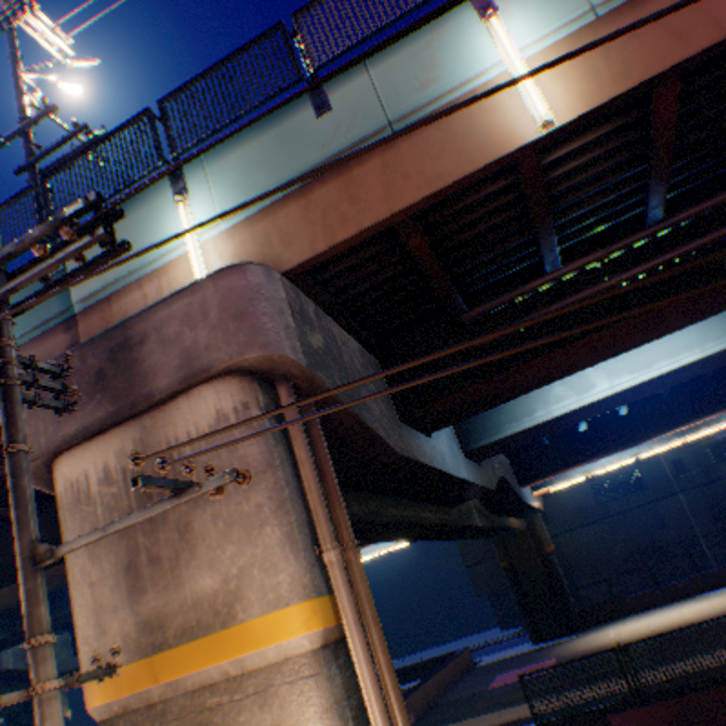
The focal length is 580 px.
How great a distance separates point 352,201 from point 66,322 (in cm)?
504

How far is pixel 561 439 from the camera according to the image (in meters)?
25.2

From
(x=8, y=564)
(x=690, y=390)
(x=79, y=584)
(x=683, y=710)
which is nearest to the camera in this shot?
(x=79, y=584)

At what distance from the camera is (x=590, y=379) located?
1471 centimetres

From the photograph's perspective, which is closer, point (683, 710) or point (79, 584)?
point (79, 584)

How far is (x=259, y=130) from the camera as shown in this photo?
897 cm

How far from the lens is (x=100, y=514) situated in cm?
729

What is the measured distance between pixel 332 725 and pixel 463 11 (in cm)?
887

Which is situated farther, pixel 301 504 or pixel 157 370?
pixel 157 370

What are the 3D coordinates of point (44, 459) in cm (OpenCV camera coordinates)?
(-423, 131, 783)

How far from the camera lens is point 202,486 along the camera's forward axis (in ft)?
15.9

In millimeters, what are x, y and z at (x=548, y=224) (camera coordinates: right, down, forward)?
(2811, -2058, 8875)

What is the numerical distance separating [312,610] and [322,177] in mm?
5674

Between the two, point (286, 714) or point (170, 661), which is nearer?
point (286, 714)

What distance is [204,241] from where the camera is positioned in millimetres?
8837

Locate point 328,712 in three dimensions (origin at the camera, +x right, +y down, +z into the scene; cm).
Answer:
(-35, 359, 573)

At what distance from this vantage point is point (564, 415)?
1505 cm

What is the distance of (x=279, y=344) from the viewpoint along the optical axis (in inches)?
282

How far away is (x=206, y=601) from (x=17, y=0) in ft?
44.5

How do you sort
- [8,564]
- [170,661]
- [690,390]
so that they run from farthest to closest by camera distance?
[690,390], [8,564], [170,661]

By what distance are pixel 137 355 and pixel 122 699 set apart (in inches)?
161

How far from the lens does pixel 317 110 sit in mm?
8599

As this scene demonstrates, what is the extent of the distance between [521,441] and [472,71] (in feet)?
35.8
